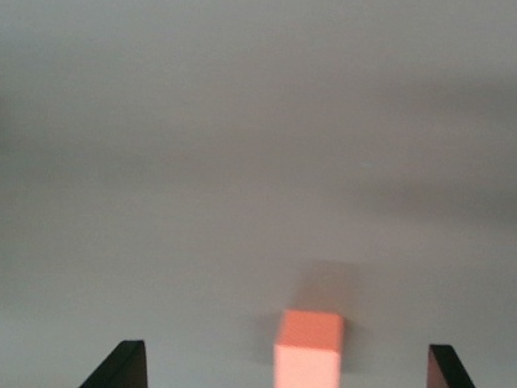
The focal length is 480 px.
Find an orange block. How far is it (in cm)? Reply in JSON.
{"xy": [307, 349], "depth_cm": 47.4}
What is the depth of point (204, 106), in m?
0.44
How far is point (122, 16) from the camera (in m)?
0.42
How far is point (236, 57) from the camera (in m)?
0.42
